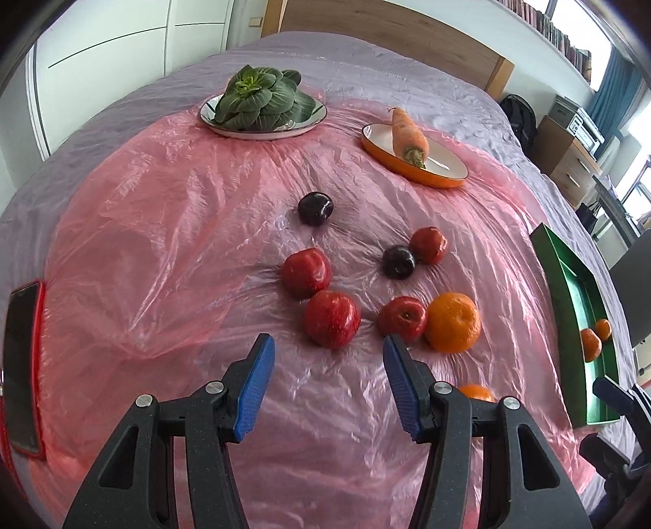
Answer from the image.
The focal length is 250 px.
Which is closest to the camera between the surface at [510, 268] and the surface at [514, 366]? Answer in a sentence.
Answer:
Looking at the surface at [510, 268] and the surface at [514, 366], what sits nearer the lens is the surface at [514, 366].
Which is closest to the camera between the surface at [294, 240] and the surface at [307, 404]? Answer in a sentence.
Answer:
Looking at the surface at [294, 240] and the surface at [307, 404], what sits nearer the lens is the surface at [307, 404].
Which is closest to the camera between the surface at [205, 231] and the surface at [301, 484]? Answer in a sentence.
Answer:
Looking at the surface at [205, 231] and the surface at [301, 484], what sits nearer the lens is the surface at [301, 484].
